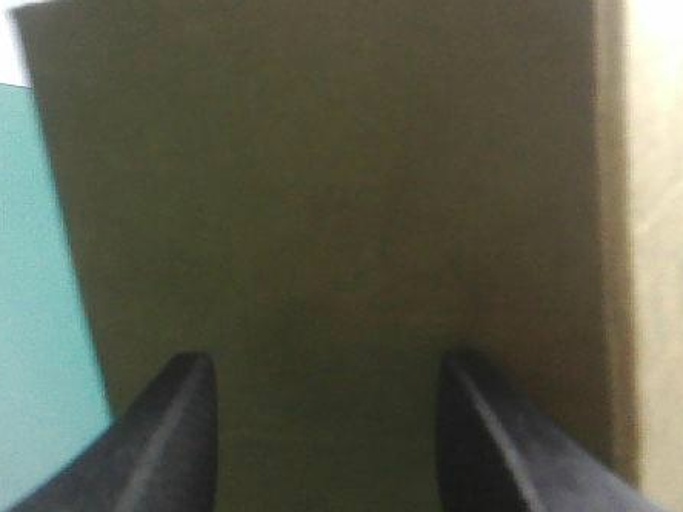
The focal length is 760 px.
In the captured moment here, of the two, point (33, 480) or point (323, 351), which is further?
point (33, 480)

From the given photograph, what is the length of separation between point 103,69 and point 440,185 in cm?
6.6

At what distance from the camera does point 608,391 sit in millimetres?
110

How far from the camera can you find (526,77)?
102 mm

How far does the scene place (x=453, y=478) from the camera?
0.110 m

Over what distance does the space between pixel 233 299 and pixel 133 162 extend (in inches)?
1.23

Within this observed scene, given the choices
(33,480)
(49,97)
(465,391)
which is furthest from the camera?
(33,480)

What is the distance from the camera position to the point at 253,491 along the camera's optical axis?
148 millimetres

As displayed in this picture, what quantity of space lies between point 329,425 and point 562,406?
0.041 m

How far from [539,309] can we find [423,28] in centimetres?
4.4

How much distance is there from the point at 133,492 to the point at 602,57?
0.249 ft

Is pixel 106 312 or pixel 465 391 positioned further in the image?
pixel 106 312

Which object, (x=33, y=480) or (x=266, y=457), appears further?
(x=33, y=480)

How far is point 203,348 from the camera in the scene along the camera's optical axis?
14.3 cm

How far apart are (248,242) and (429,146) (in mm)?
38

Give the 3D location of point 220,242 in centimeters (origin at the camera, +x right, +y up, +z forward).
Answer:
(-2.1, 0.2, 13.4)

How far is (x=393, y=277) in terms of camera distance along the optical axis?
12.1 cm

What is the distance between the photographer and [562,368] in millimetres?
112

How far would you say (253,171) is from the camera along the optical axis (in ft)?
0.416

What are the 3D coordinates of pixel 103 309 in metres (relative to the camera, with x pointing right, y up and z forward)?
(-0.047, -0.011, 0.152)

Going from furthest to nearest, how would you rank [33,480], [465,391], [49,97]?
[33,480] → [49,97] → [465,391]

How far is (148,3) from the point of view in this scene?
0.413ft

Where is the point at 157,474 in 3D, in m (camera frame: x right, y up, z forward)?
(-0.020, -0.024, 0.086)
